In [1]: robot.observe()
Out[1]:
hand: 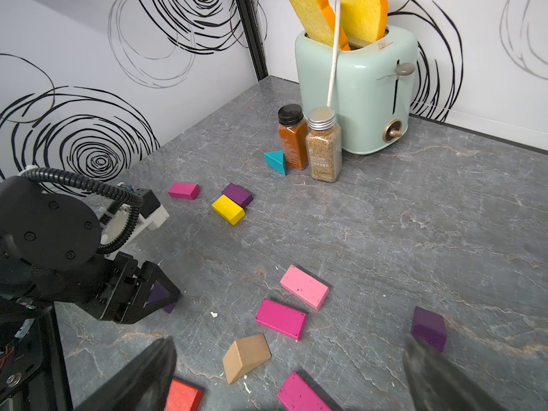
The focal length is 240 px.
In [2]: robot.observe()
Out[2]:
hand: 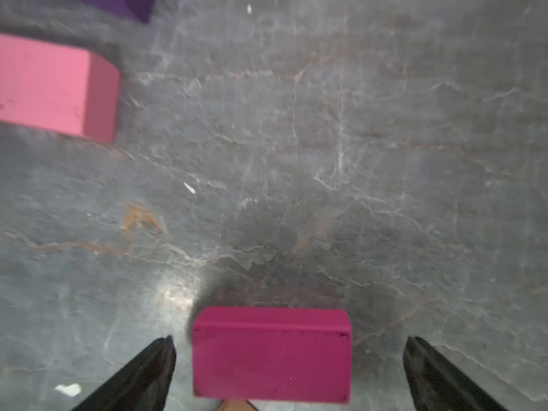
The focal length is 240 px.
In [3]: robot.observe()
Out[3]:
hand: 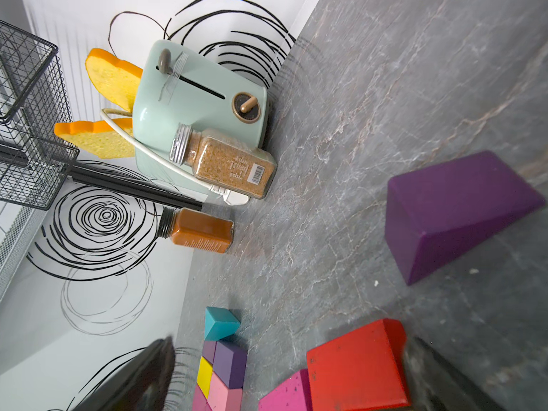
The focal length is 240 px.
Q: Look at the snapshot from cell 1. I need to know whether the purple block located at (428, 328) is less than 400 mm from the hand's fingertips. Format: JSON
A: {"answer": true}
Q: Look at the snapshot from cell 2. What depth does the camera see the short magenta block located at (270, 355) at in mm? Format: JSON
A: {"answer_mm": 90}
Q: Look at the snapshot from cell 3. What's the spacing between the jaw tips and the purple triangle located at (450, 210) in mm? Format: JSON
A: {"answer_mm": 77}
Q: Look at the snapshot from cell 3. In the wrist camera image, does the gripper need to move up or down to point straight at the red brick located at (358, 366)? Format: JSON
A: {"answer": "down"}
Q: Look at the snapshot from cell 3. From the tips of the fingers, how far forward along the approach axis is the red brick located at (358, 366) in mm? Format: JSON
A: {"answer_mm": 7}
